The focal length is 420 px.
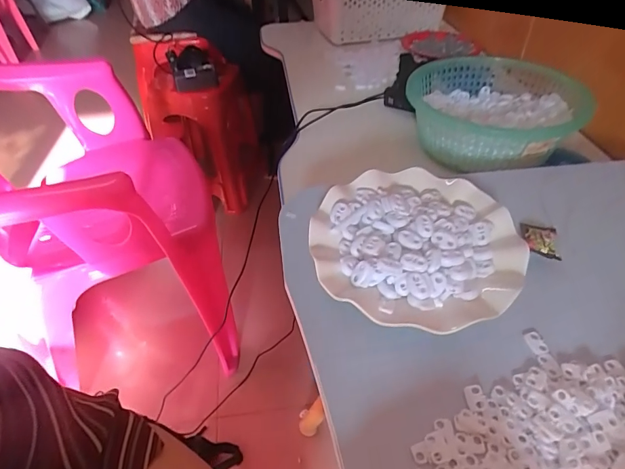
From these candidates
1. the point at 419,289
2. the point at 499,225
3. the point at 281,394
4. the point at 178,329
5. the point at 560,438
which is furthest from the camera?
the point at 178,329

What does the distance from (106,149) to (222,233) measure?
48.1 cm

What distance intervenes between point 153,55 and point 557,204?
1.903m

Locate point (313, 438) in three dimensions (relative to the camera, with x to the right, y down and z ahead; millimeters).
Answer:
(2, 474, 962)

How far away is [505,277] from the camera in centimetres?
33.7

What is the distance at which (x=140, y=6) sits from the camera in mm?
2393

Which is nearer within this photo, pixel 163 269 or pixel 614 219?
pixel 614 219

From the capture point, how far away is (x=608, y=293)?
0.368 metres

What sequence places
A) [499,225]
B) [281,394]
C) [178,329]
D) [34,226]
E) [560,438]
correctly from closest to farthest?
1. [560,438]
2. [499,225]
3. [34,226]
4. [281,394]
5. [178,329]

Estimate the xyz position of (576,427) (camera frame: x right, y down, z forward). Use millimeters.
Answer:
(168, 123, 265)

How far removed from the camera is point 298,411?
39.67 inches

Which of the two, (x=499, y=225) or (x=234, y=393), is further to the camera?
(x=234, y=393)

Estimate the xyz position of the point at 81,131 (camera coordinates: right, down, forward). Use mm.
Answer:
(-662, -294, 1187)

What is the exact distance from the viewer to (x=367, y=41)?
85.0 cm

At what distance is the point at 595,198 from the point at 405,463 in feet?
1.094

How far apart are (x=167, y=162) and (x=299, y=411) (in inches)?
30.36

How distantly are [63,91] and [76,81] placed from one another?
70mm

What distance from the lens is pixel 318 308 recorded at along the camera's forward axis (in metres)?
0.487

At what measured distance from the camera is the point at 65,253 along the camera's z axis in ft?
2.998

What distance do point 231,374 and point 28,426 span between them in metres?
0.874

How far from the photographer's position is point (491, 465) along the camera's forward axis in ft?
0.838

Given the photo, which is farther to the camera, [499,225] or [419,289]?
[499,225]

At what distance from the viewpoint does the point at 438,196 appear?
39.6 centimetres
